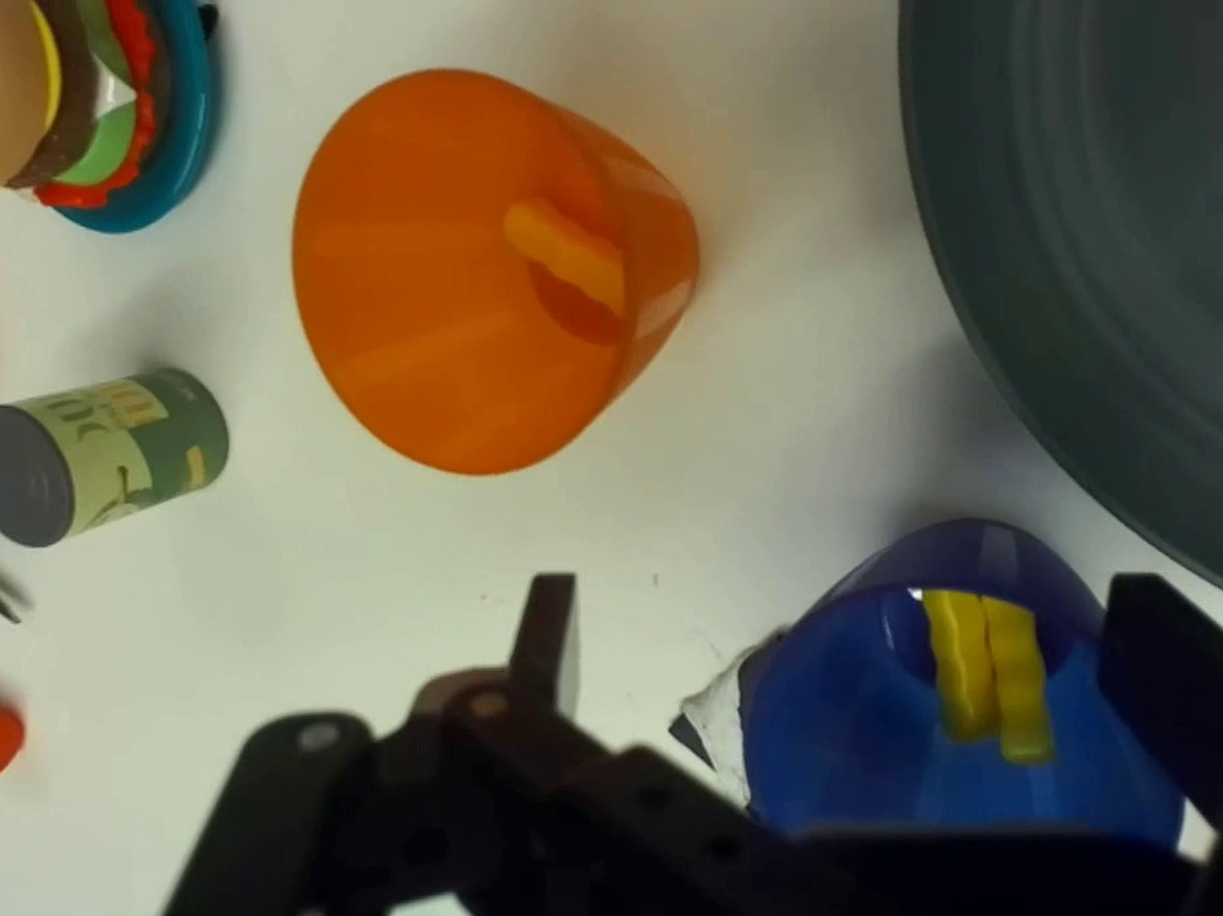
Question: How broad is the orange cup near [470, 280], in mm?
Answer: 80 mm wide.

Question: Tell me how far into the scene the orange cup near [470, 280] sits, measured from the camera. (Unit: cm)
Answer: Approximately 25.1 cm.

